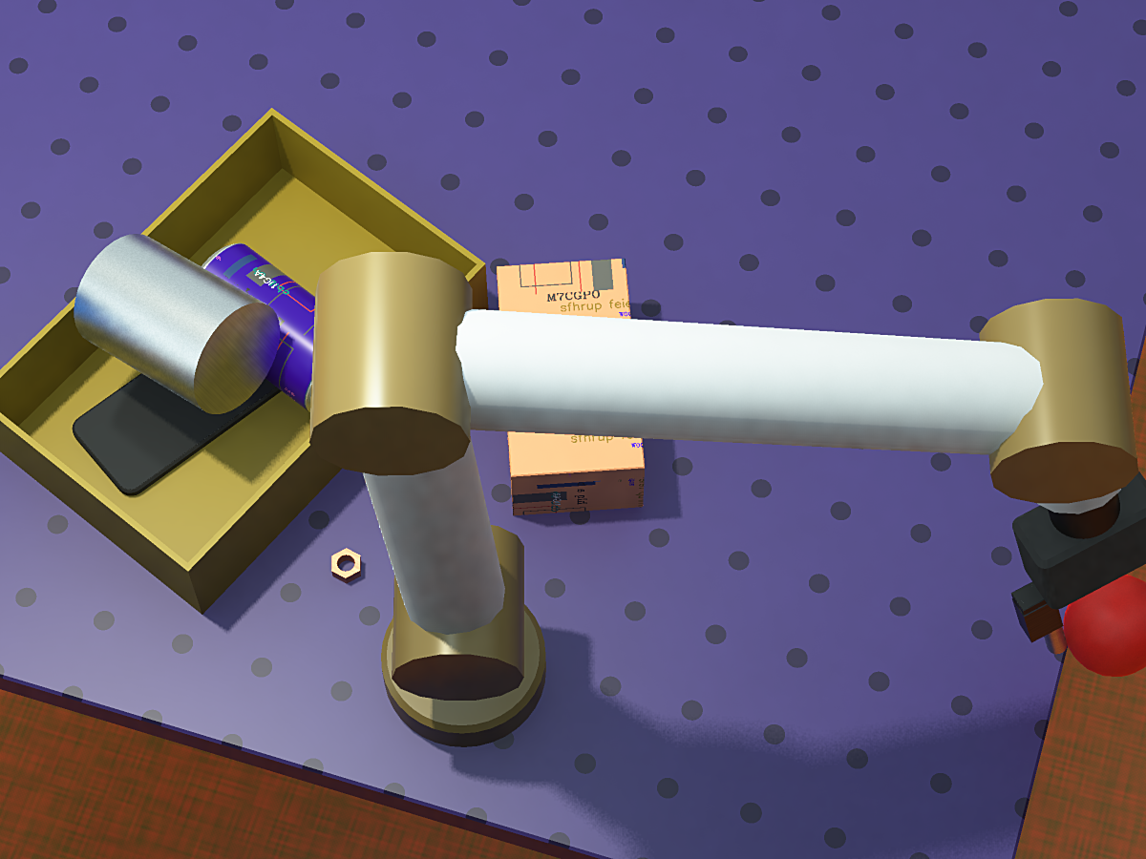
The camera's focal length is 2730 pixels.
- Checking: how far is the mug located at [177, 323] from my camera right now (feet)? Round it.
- I'd estimate 6 ft.
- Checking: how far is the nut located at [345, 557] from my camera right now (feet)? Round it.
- I'd estimate 6 ft.
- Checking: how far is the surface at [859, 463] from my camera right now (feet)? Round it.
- I'd estimate 6 ft.
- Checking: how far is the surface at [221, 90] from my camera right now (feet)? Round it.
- I'd estimate 7 ft.
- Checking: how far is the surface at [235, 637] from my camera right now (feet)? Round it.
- I'd estimate 6 ft.
